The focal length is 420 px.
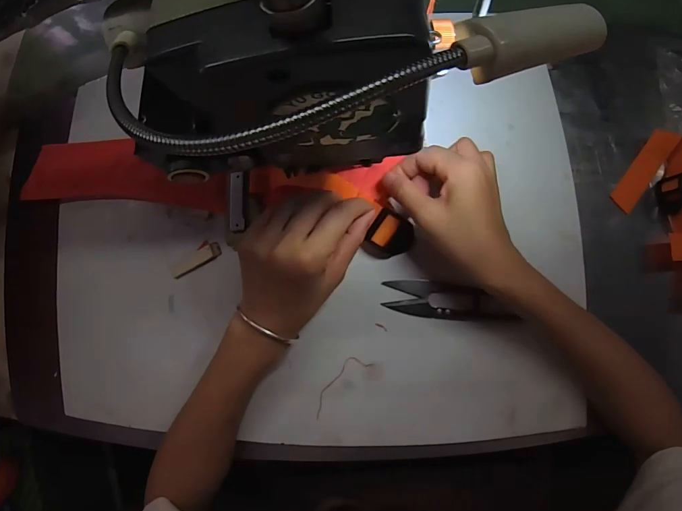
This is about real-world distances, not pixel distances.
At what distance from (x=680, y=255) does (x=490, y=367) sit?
210 millimetres

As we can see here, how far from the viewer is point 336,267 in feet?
0.957

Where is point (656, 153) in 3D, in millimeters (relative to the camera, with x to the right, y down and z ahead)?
(310, -104, 313)

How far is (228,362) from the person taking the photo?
29.7cm

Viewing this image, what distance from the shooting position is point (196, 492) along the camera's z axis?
0.981 feet

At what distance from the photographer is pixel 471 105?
0.350 metres

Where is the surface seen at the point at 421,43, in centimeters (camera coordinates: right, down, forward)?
(2.6, -7.0, 12.3)

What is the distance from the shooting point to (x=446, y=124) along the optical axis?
0.349 meters

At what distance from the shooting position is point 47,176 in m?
0.403

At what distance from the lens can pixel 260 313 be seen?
290 millimetres

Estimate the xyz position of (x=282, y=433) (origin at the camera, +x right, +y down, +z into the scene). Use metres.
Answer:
(-0.051, 0.154, 0.335)

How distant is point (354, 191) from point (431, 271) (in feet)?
0.294

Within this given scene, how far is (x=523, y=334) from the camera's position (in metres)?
0.308

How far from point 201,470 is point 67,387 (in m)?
0.209

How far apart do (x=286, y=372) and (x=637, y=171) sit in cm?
37.9

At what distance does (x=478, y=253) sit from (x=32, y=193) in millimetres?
496

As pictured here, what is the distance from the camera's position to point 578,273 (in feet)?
1.037

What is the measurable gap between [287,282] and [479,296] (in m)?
0.158
